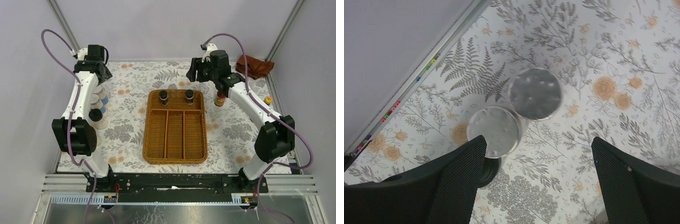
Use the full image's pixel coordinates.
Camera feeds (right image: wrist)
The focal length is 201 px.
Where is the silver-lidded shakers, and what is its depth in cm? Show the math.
Pixel: (535, 93)
Edge pixels: (527, 69), (544, 119)
Size in the image = sqrt((544 - 527)^2 + (119 - 69)^2) = 53 px
True size ≈ 5.4 cm
Depth = focal length * true size / size in the image = 201 * 5.4 / 53 = 20.5 cm
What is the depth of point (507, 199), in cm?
37.5
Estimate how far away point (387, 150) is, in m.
0.370
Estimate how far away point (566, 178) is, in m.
0.370
